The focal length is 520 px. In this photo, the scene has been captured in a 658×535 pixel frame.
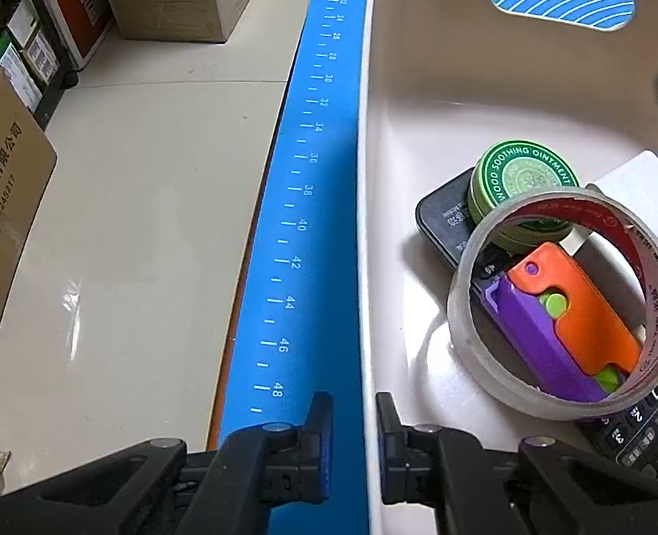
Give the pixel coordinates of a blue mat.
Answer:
(309, 175)

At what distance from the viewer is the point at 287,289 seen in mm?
227

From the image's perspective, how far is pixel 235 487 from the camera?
7.6 cm

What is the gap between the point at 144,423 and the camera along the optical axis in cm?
65.2

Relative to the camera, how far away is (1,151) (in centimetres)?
66.3

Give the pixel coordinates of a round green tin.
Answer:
(523, 179)

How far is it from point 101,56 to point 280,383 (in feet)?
3.315

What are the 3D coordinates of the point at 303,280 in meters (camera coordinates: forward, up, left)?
(0.228, -0.006, 0.011)

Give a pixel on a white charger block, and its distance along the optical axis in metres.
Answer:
[647, 196], 0.219 metres

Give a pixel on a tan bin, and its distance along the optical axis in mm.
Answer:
(489,58), 254 mm

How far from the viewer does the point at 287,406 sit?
206 mm

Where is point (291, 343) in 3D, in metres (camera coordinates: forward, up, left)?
(0.216, -0.032, 0.016)

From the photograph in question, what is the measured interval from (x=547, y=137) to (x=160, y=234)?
24.95 inches

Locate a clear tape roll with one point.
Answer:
(565,300)

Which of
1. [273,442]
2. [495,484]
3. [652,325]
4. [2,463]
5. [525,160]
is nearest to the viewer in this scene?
[495,484]

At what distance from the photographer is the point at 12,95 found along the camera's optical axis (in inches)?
26.35

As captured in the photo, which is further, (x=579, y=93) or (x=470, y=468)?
(x=579, y=93)

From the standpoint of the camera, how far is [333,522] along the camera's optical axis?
0.182 m

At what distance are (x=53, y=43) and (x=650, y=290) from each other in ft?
3.373

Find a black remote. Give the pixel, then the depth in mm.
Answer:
(641, 435), 181 mm

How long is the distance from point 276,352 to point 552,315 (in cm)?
11.3

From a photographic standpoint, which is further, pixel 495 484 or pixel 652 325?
pixel 652 325

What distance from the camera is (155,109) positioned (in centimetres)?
88.3
